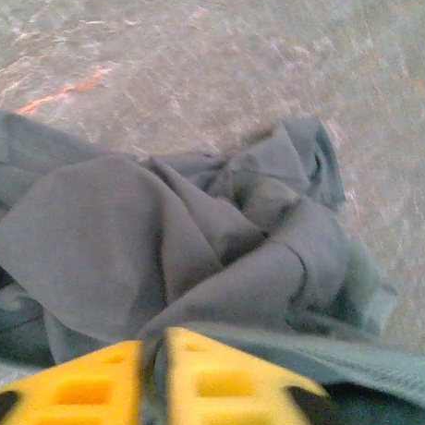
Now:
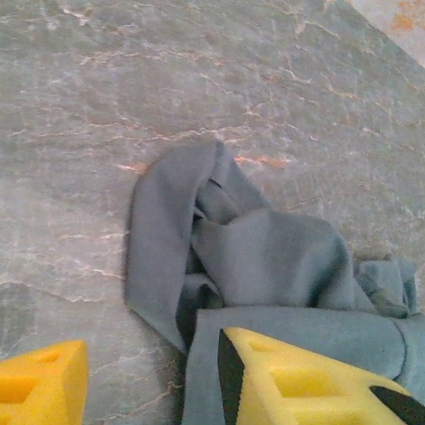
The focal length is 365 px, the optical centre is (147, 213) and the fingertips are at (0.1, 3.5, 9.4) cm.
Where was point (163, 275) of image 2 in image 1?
out of view
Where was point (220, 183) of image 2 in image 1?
out of view
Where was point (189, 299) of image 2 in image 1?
[15, 313]
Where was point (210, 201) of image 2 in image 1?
out of view
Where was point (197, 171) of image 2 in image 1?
out of view
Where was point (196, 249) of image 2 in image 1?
out of view
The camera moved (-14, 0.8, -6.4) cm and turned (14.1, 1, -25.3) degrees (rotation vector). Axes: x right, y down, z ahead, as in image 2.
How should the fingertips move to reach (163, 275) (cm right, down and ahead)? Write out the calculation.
Match in image 1: out of view, so can't triangulate
Depth ≈ 25.0 cm
Right of the camera = (x − centre x) × depth / focal length = (163 − 147) × 25.0 / 365 = 1.1 cm
Down from the camera = (y − centre y) × depth / focal length = (275 − 213) × 25.0 / 365 = 4.2 cm
Offset = (right, down, depth) − fingertips = (1.1, 4.2, 25.0) − (0.1, 3.5, 9.4) = (1.0, 0.7, 15.6) cm
Would the fingertips close on that exact spot? no
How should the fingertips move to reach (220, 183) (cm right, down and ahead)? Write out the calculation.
Match in image 1: out of view, so can't triangulate
Depth ≈ 28.6 cm
Right of the camera = (x − centre x) × depth / focal length = (220 − 147) × 28.6 / 365 = 5.7 cm
Down from the camera = (y − centre y) × depth / focal length = (183 − 213) × 28.6 / 365 = -2.4 cm
Offset = (right, down, depth) − fingertips = (5.7, -2.4, 28.6) − (0.1, 3.5, 9.4) = (5.6, -5.9, 19.2) cm
Would the fingertips close on that exact spot? no
